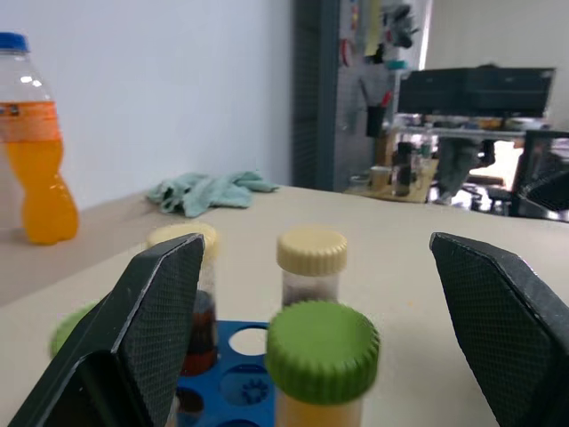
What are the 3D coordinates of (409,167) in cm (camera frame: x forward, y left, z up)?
(118.6, -43.2, 16.5)

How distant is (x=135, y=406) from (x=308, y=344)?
41 mm

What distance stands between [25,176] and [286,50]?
86.8 centimetres

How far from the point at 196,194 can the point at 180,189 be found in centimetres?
2.8

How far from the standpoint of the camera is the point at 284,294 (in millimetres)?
161

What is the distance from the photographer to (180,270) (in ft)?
0.28

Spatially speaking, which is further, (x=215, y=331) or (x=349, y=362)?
(x=215, y=331)

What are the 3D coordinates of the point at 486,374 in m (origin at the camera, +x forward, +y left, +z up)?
(0.074, -0.044, -0.034)

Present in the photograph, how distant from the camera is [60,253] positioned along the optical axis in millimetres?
421

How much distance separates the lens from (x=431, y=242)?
4.18 inches

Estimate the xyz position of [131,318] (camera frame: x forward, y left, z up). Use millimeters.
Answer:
(61, 26, -18)

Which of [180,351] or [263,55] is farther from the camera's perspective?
[263,55]

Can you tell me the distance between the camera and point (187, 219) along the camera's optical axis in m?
0.55

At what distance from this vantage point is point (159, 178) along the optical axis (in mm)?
723

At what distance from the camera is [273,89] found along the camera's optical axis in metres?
1.04

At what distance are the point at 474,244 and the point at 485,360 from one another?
26mm

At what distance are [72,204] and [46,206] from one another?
1.27 inches

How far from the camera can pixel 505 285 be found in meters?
0.07

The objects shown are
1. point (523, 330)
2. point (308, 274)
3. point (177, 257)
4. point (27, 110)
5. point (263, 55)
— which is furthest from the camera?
point (263, 55)

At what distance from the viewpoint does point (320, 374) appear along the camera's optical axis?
0.264ft

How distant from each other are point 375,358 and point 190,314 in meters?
0.05

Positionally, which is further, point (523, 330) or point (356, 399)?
point (356, 399)

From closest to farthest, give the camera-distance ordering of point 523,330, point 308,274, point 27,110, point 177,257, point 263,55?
point 523,330
point 177,257
point 308,274
point 27,110
point 263,55
